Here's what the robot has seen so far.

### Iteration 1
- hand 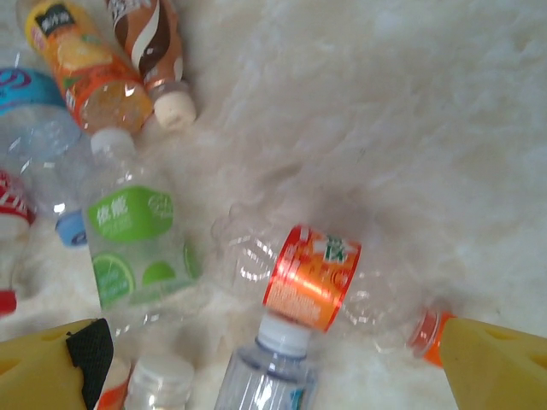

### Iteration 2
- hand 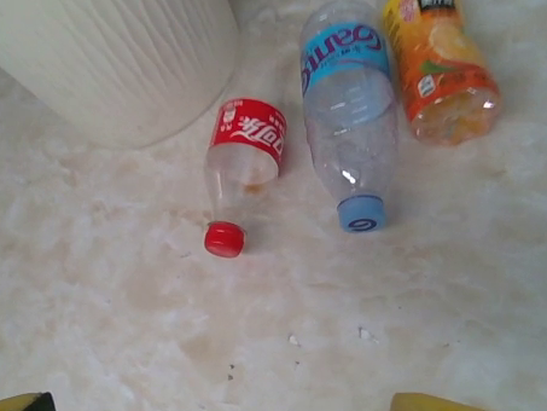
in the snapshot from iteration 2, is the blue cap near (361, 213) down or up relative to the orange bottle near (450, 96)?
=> down
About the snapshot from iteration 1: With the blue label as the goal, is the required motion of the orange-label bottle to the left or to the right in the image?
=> left
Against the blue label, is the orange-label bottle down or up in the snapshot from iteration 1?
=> down
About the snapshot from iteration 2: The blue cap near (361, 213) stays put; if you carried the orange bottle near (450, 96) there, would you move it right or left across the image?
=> left
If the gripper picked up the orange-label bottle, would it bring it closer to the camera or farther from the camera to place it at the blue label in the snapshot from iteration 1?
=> farther
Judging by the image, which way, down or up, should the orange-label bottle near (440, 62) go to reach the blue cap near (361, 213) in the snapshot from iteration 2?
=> down
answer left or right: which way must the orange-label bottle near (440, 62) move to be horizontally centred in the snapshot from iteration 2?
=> left
